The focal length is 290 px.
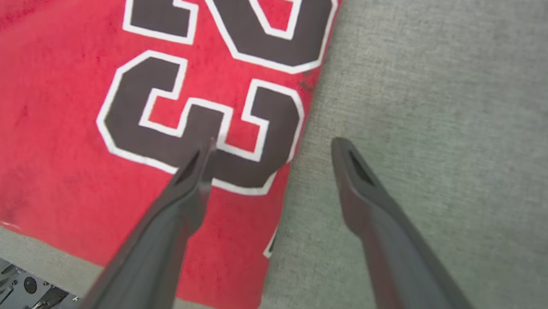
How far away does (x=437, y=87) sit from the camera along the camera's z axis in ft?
0.397

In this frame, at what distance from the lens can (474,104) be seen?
12.0 cm

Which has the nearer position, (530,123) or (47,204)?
(530,123)

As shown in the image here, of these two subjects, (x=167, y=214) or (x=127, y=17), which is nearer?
(x=167, y=214)

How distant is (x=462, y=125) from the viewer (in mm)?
121

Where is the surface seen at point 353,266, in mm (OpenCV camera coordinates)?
(36, 51, 139)

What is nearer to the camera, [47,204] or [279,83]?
[279,83]

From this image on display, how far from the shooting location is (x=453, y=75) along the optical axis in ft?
0.392

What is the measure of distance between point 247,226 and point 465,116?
0.102m

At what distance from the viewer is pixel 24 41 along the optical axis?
5.12 inches

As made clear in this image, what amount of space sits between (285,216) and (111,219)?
0.080 meters

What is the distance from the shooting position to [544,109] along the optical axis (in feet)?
0.380

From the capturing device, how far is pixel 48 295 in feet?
1.318

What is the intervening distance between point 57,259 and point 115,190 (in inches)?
3.53

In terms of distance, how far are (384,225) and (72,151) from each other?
136mm

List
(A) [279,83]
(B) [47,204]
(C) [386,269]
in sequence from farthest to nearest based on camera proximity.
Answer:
(B) [47,204], (A) [279,83], (C) [386,269]

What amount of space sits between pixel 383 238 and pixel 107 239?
12.3 cm

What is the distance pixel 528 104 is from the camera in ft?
0.382

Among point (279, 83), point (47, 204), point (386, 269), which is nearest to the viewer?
point (386, 269)

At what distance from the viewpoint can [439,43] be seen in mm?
119

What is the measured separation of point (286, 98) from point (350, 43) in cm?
4.0

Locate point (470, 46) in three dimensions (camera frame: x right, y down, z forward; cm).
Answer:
(8.2, -4.5, 11.8)

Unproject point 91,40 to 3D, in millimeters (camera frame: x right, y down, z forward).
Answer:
(-83, -52, 126)
